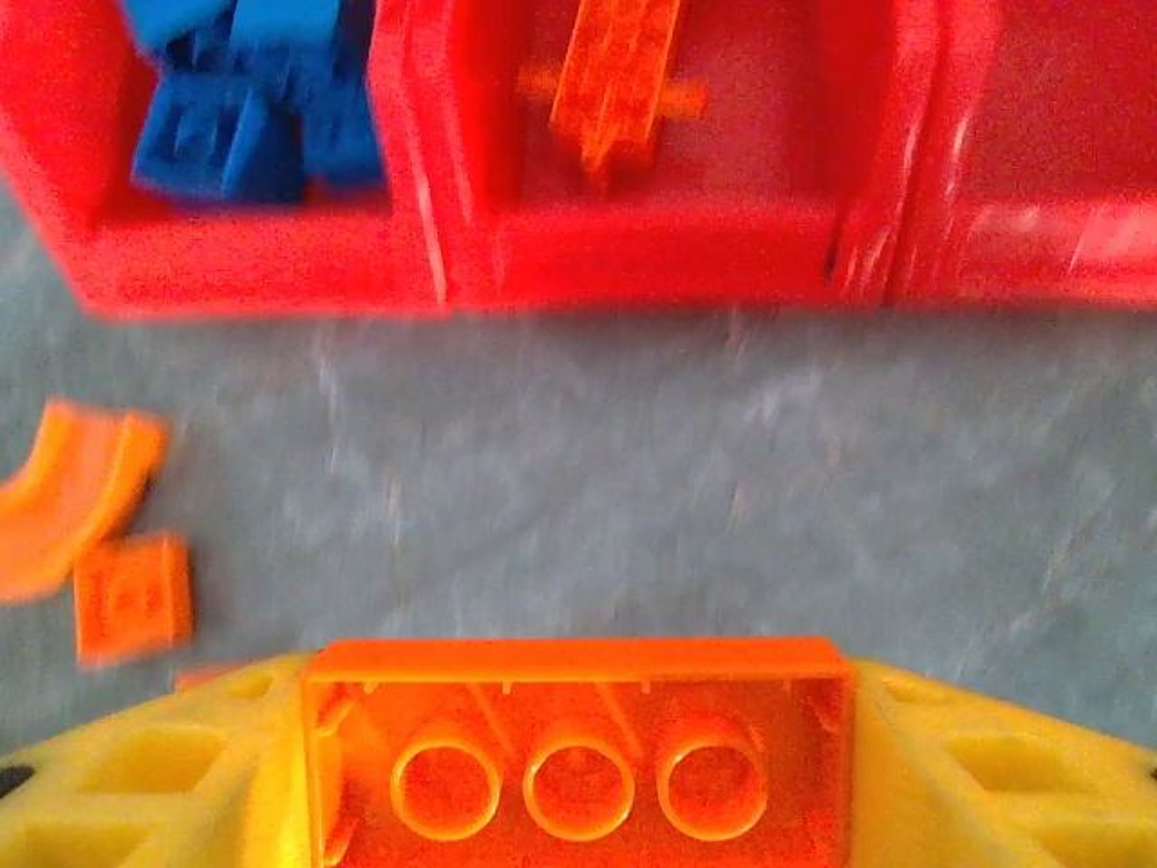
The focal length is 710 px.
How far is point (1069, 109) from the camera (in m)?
0.225
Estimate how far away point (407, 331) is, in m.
0.238
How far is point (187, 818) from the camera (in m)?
0.060
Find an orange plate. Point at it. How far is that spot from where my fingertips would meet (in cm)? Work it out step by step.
Where the fingertips would meet: at (588, 693), depth ≈ 9.3 cm
Orange plate: at (608, 751), depth ≈ 7.9 cm
Forward = object depth − fingertip depth = 7.9 − 9.3 = -1.4 cm
Right of the fingertips ≈ 0.2 cm
Down from the fingertips ≈ 0.1 cm
Total distance = √(forward² + right² + down²) = √((-1.4)² + 0.2² + 0.1²) = 1.4 cm
